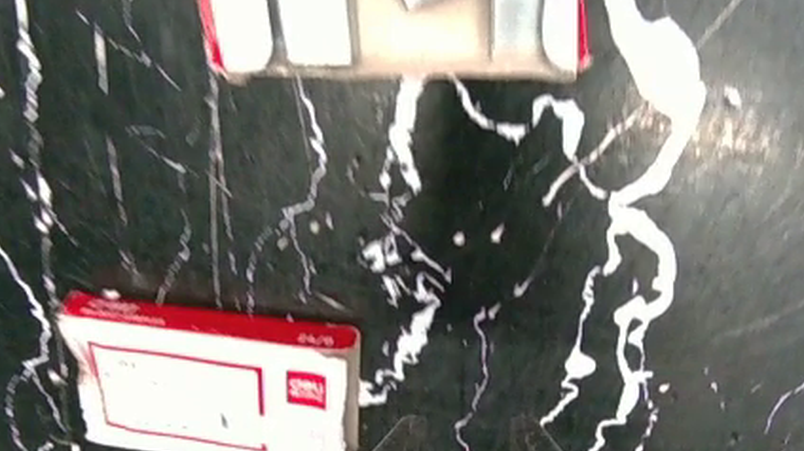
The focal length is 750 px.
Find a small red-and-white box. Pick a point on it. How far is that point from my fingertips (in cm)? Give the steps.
Where the fingertips would meet: pixel (467, 436), depth: about 14.9 cm
Small red-and-white box: pixel (181, 381), depth: about 17.6 cm
Forward = object depth - fingertip depth = 17.6 - 14.9 = 2.7 cm
Right of the fingertips: about -6.8 cm
Down from the fingertips: about -0.9 cm
Total distance = sqrt(forward^2 + right^2 + down^2) = sqrt(2.7^2 + (-6.8)^2 + (-0.9)^2) = 7.4 cm
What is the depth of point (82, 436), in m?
0.205
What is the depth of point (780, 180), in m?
0.149
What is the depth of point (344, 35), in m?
0.131
